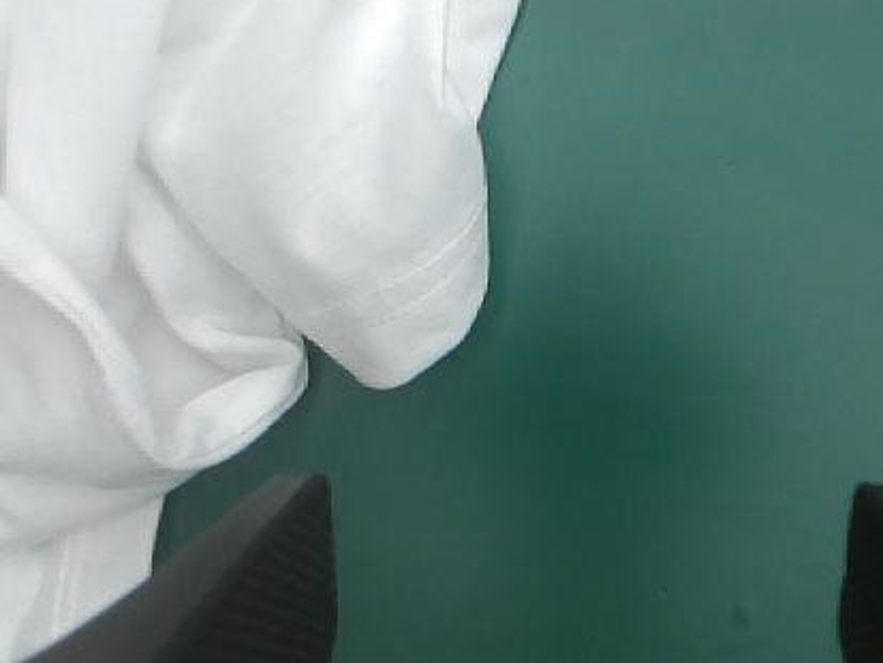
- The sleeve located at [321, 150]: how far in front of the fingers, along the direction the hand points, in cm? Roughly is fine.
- Approx. 13 centimeters.
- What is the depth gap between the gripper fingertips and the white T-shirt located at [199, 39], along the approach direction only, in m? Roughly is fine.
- Approx. 0.13 meters.
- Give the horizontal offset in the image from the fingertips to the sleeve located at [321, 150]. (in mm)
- 59 millimeters left.
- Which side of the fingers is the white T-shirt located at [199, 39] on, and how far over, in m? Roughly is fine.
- 0.09 meters left.
